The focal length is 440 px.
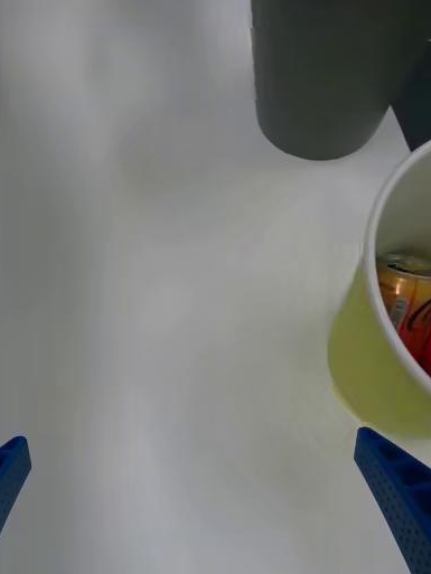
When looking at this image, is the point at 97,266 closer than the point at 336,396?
No

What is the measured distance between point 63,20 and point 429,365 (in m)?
0.689

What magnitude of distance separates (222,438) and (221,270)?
18.8 cm

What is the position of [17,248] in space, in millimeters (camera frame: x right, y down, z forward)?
(-238, -46, 522)

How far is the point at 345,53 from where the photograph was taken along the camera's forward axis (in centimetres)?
40.5

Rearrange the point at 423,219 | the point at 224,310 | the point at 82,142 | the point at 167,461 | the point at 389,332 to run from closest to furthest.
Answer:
the point at 389,332
the point at 423,219
the point at 167,461
the point at 224,310
the point at 82,142

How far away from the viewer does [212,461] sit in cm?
43.4

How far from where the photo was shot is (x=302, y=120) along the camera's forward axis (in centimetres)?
50.5

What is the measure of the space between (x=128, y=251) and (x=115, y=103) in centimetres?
23.0

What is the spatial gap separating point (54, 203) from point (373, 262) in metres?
0.422

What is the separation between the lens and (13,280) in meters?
0.505

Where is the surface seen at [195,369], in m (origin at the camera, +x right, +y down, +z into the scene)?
(-0.022, 0.089, 0.470)

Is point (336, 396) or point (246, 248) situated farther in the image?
point (246, 248)

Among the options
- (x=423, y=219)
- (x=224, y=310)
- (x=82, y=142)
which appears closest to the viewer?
(x=423, y=219)

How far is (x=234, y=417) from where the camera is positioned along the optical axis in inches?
17.70

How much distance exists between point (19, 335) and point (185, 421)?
208 mm

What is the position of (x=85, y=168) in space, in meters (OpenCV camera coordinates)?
(-0.167, -0.152, 0.570)

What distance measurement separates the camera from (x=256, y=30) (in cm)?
46.2

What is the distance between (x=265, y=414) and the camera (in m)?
0.450

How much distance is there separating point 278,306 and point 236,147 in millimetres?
224

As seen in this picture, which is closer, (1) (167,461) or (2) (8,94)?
(1) (167,461)

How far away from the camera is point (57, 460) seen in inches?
16.87

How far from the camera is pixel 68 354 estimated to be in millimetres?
472
